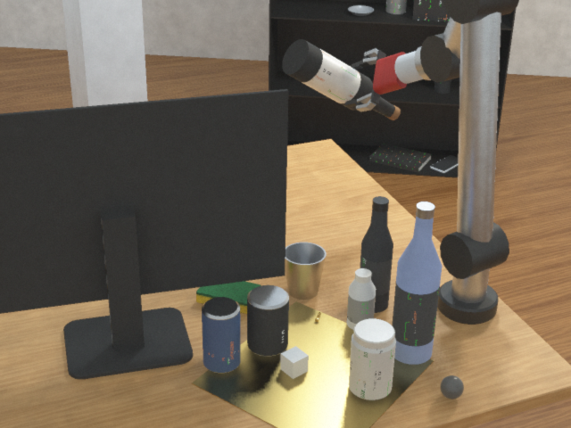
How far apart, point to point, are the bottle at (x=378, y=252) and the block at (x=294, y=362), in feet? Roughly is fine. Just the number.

1

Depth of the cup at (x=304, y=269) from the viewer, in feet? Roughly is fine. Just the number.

6

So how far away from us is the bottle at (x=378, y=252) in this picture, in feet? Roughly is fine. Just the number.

6

